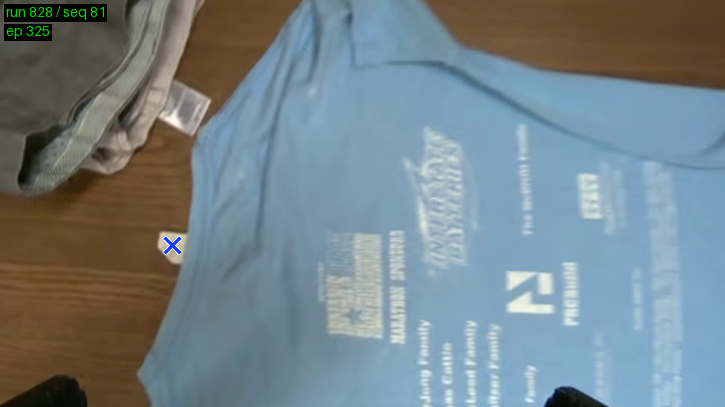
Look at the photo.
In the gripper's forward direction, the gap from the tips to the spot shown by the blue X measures 316 mm.
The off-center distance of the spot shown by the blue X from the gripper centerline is 128 mm to the left.
